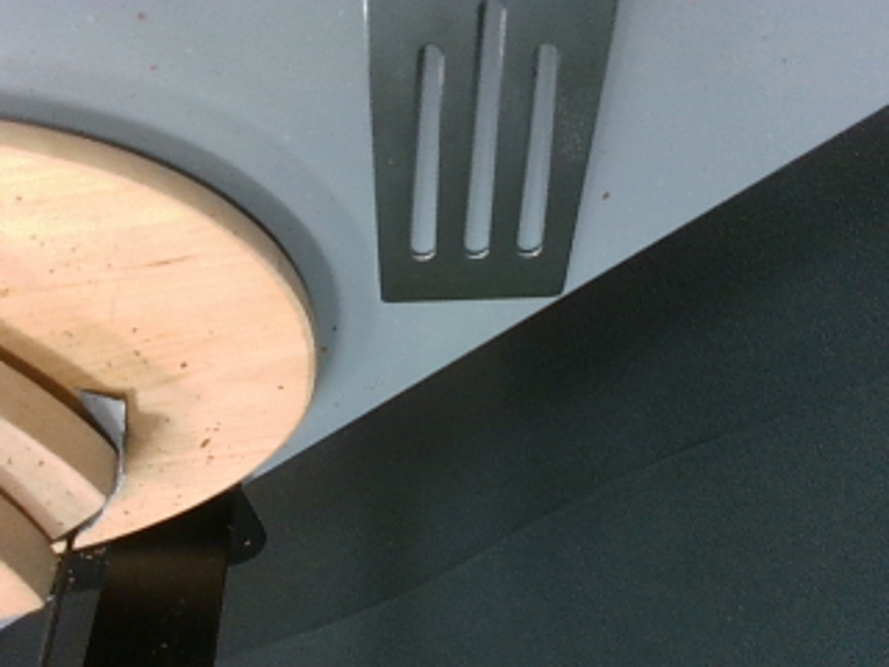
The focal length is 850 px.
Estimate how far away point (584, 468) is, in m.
0.355
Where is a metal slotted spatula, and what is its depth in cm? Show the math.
Location: (487, 90)
Opposite edges: (376, 150), (587, 150)
Size in pixels = 587 - 376 = 211 px
Actual size ≈ 4.1 cm
Depth = focal length · actual size / size in pixels = 850 · 4.1 / 211 = 16.5 cm
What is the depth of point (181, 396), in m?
0.185
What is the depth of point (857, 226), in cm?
35.1
